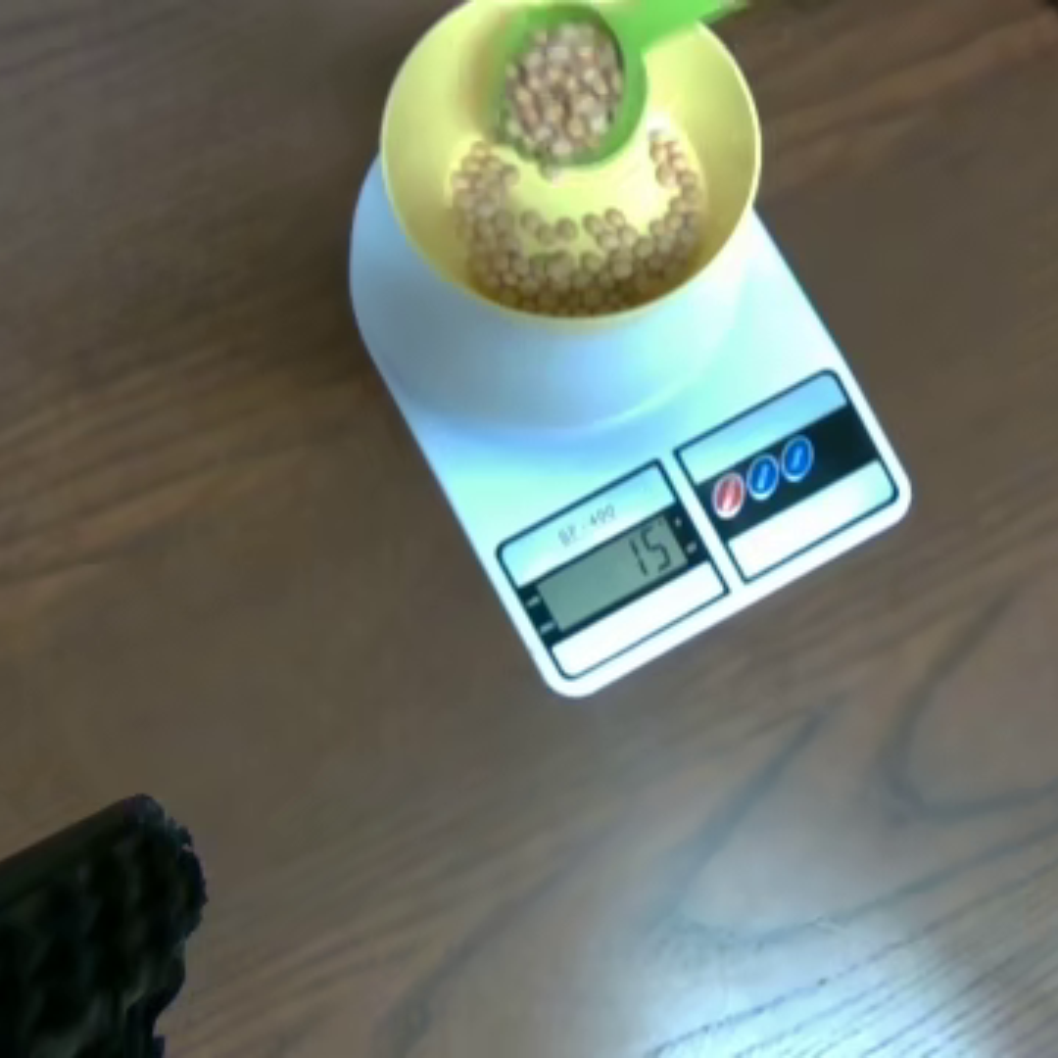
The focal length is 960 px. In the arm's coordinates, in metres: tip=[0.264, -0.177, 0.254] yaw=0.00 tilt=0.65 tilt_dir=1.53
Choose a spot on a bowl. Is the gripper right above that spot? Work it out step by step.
Bowl: pixel (709, 124)
Going straight down, the gripper lands at: (623, 756)
Gap right in the picture ≈ 0.026 m
Gap up in the picture ≈ 0.214 m
Picture right, in the arm's axes = (cos(yaw), sin(yaw)) = (cos(0.00), sin(0.00)) = (1.000, 0.000)
Picture up, in the arm's axes = (-sin(yaw), cos(yaw)) = (0.000, 1.000)
Move = gap right × picture right + gap up × picture up = 0.026 × (1.000, 0.000) + 0.214 × (0.000, 1.000) = (0.026, 0.214) m
Target = tip + move = (0.264, -0.177) + (0.026, 0.214) = (0.290, 0.037) m
Length of the move = √(0.026² + 0.214²) = 0.216 m
Lined up (within 0.02 m)? 0.216 ≥ 0.02, so no
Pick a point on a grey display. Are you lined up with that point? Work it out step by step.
Grey display: pixel (618, 553)
Going straight down, the gripper lands at: (623, 756)
Gap right in the picture ≈ -0.003 m
Gap up in the picture ≈ 0.072 m
Picture right, in the arm's axes = (cos(yaw), sin(yaw)) = (cos(0.00), sin(0.00)) = (1.000, 0.000)
Picture up, in the arm's axes = (-sin(yaw), cos(yaw)) = (0.000, 1.000)
Move = gap right × picture right + gap up × picture up = -0.003 × (1.000, 0.000) + 0.072 × (0.000, 1.000) = (-0.003, 0.072) m
Target = tip + move = (0.264, -0.177) + (-0.003, 0.072) = (0.261, -0.105) m
Length of the move = √((-0.003)² + 0.072²) = 0.072 m
Lined up (within 0.02 m)? 0.072 ≥ 0.02, so no
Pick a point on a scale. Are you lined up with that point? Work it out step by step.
Scale: pixel (553, 374)
Going straight down, the gripper lands at: (623, 756)
Gap right in the picture ≈ -0.025 m
Gap up in the picture ≈ 0.128 m
Picture right, in the arm's axes = (cos(yaw), sin(yaw)) = (cos(0.00), sin(0.00)) = (1.000, 0.000)
Picture up, in the arm's axes = (-sin(yaw), cos(yaw)) = (0.000, 1.000)
Move = gap right × picture right + gap up × picture up = -0.025 × (1.000, 0.000) + 0.128 × (0.000, 1.000) = (-0.025, 0.128) m
Target = tip + move = (0.264, -0.177) + (-0.025, 0.128) = (0.239, -0.049) m
Length of the move = √((-0.025)² + 0.128²) = 0.130 m
Lined up (within 0.02 m)? 0.130 ≥ 0.02, so no
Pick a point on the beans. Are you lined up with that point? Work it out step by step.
Beans: pixel (580, 263)
Going straight down, the gripper lands at: (623, 756)
Gap right in the picture ≈ -0.017 m
Gap up in the picture ≈ 0.168 m
Picture right, in the arm's axes = (cos(yaw), sin(yaw)) = (cos(0.00), sin(0.00)) = (1.000, 0.000)
Picture up, in the arm's axes = (-sin(yaw), cos(yaw)) = (0.000, 1.000)
Move = gap right × picture right + gap up × picture up = -0.017 × (1.000, 0.000) + 0.168 × (0.000, 1.000) = (-0.017, 0.168) m
Target = tip + move = (0.264, -0.177) + (-0.017, 0.168) = (0.247, -0.009) m
Length of the move = √((-0.017)² + 0.168²) = 0.169 m
Lined up (within 0.02 m)? 0.169 ≥ 0.02, so no
